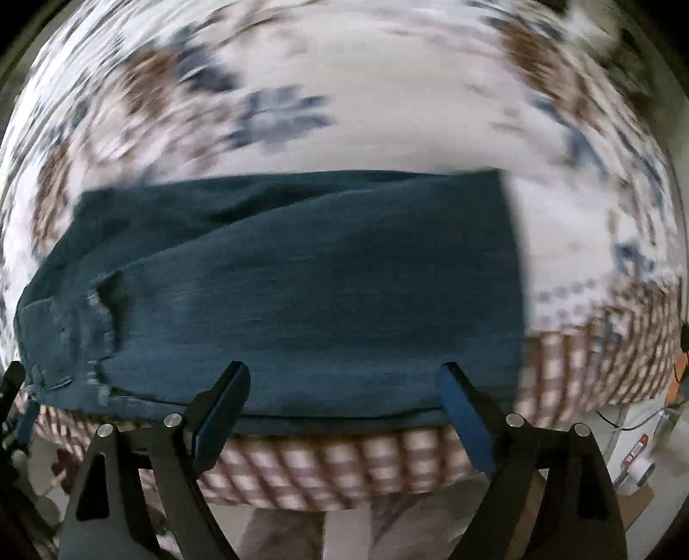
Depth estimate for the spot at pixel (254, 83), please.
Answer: Approximately 15.3 centimeters.
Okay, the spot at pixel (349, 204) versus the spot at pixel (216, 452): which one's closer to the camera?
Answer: The spot at pixel (216, 452).
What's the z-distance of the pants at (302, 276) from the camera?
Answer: Approximately 16.8 centimeters.
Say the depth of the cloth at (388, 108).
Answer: Approximately 14.9 centimeters.
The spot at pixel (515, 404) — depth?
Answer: Approximately 16.9 centimeters.
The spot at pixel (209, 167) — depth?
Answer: Approximately 16.7 centimeters.
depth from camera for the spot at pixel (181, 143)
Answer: Approximately 16.5 centimeters.
